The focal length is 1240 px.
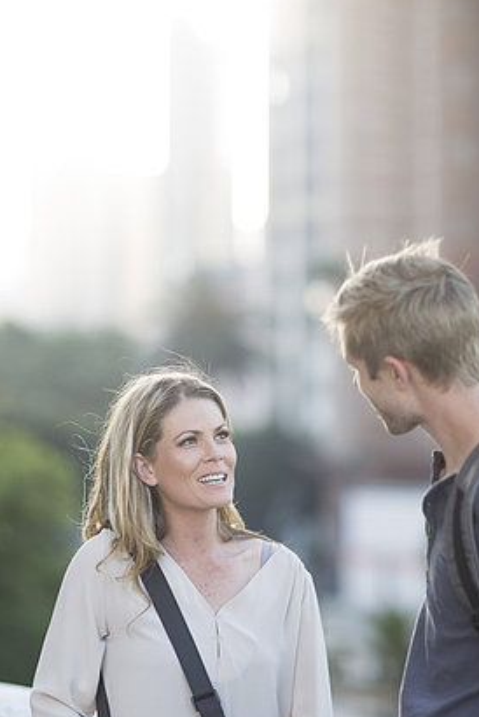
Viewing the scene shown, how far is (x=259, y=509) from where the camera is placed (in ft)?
225

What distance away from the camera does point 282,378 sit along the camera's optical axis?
3096 inches

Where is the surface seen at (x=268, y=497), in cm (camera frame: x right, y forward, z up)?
(160, 6808, -767)

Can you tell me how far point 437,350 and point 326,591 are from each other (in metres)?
70.5

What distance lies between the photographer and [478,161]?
239ft

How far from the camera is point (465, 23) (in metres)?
74.7

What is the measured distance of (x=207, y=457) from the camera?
2352 mm

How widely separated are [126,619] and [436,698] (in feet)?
2.29

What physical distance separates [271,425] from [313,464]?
338cm

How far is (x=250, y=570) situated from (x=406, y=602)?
68.1 m

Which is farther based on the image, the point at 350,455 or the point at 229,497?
the point at 350,455

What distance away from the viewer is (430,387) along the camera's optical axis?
1.78 metres

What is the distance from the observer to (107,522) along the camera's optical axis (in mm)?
2461

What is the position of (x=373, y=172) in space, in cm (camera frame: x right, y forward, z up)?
(810, 7592, 1126)

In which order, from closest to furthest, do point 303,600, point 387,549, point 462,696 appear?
1. point 462,696
2. point 303,600
3. point 387,549

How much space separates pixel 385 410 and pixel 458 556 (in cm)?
24

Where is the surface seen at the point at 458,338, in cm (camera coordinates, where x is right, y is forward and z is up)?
(31, 177, 3)

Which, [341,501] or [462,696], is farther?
[341,501]

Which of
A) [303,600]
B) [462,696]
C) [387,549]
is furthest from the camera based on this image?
[387,549]

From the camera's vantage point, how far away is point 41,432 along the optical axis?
186ft

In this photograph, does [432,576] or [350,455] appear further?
[350,455]

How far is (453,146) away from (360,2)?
12202mm

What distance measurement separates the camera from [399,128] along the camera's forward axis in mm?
76348
